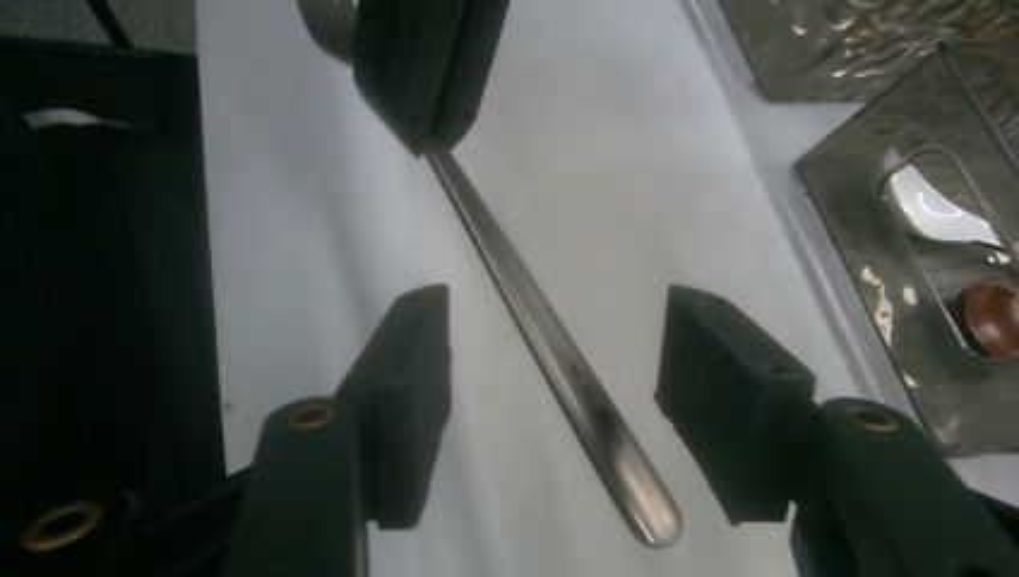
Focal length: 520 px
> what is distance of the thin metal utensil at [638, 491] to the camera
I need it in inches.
3.9
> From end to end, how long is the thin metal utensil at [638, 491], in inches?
4.0
